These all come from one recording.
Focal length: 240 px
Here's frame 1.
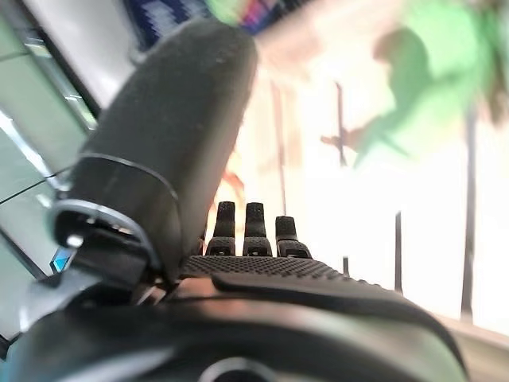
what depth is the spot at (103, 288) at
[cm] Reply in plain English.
The camera is 4.9 cm from the spot at (103, 288).
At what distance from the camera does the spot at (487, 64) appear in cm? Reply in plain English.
I'd say 25.0 cm.
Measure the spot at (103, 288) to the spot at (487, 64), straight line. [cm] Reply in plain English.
Best guess: 39.1 cm.
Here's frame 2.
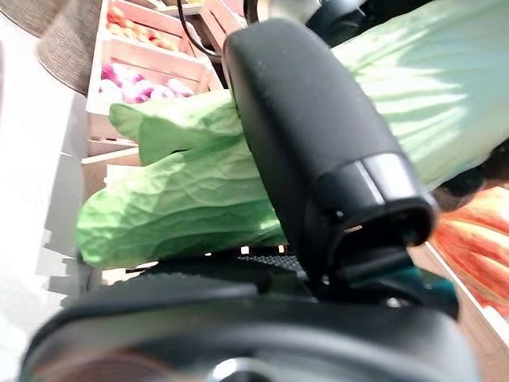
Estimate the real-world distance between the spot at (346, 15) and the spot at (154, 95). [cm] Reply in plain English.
Estimated: 75.4 cm.
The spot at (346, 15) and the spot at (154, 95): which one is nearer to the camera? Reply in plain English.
The spot at (346, 15) is the nearer one.
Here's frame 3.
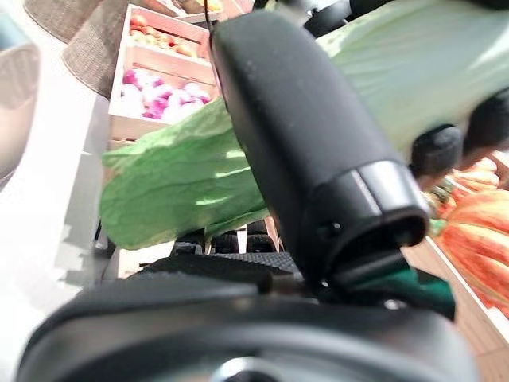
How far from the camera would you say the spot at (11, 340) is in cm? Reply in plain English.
Somewhere near 53.1 cm.
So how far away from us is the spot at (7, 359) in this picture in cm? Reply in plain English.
Somewhere near 50.9 cm.
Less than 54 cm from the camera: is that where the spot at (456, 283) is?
yes
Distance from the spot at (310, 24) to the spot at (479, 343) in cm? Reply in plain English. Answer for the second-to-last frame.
Around 40.7 cm, point to point.
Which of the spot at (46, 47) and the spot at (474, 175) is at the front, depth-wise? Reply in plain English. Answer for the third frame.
The spot at (474, 175), I think.
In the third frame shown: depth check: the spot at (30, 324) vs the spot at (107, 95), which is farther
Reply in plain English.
That would be the spot at (107, 95).
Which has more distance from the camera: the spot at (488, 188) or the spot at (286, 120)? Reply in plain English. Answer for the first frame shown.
The spot at (286, 120) is farther.
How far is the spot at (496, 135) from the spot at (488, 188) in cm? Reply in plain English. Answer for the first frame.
It's about 5.8 cm.
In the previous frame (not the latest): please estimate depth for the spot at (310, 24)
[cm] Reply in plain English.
The depth is 17.7 cm.
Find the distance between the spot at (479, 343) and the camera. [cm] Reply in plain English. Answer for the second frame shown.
29.0 cm or so.
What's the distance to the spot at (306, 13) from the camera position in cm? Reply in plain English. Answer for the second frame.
That's 17.6 cm.
